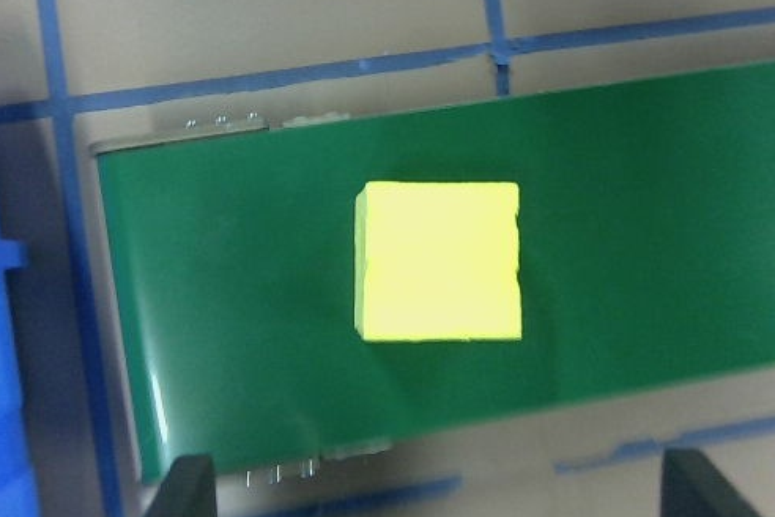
> How wide is the yellow foam block at x=437, y=245, for grasping purposes, in mm? Digits only.
70
> The yellow foam block at x=437, y=245 is how far from the camera, in mm? Digits only.
316
